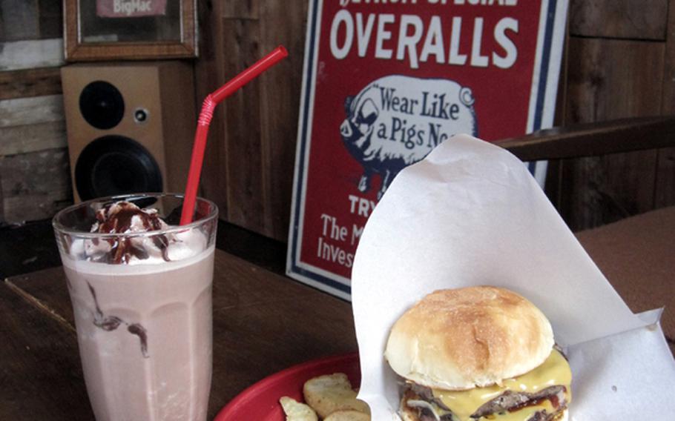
The segment joining the sesame-free bun @ <468, 338> and the speaker driver cone @ <116, 168> has a length of 3.7 ft.
As for the speaker driver cone @ <116, 168> and the red drinking straw @ <207, 122>, the farther away is the speaker driver cone.
From where the picture was taken, the sesame-free bun @ <468, 338> is about 2.3 ft away.
The straight-line distance between the red drinking straw @ <207, 122> and the wooden speaker cabinet @ <129, 126> is 3.5 ft.
The distance from the camera to the spot at <451, 66> is 4.3 ft.
By my estimate, the wooden speaker cabinet @ <129, 126> is 5.7 ft from the camera.
The range from the camera to the whipped cream topping @ <139, 243> is 2.2 ft.
Looking through the camera, the spot at <523, 31> is about 4.0 ft away.
